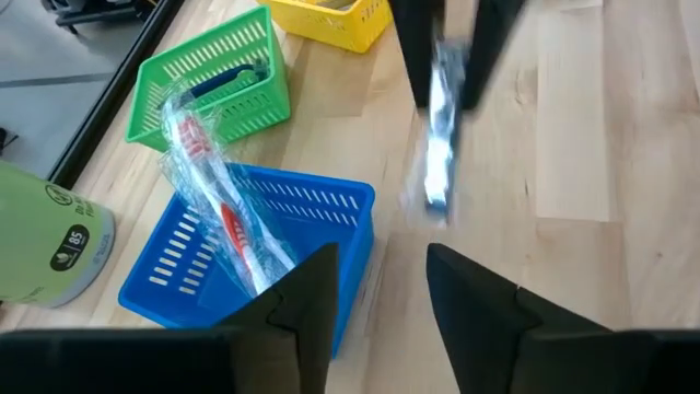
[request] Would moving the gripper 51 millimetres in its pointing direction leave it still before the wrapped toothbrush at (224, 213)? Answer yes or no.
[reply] yes
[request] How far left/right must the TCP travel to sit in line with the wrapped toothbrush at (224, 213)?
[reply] 91 millimetres left
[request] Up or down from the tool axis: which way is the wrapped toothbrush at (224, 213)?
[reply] down
